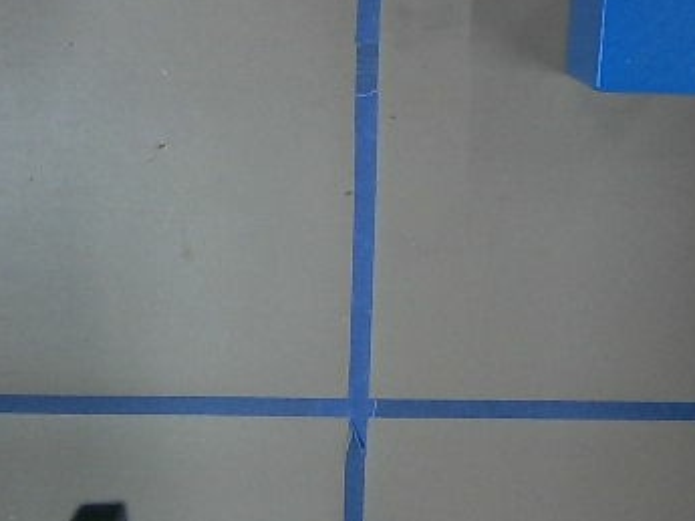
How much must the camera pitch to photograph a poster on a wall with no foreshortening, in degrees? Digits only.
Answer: 72
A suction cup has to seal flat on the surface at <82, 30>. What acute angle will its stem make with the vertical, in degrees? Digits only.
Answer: 0
